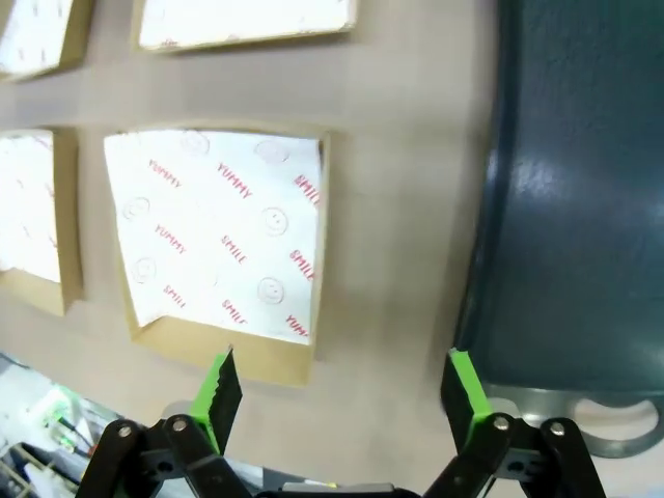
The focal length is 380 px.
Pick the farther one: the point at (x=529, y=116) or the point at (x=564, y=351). Farther: the point at (x=564, y=351)
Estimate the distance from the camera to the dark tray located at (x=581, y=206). Its depth is about 17.5 centimetres.
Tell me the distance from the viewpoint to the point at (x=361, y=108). 19.0 centimetres from the camera.
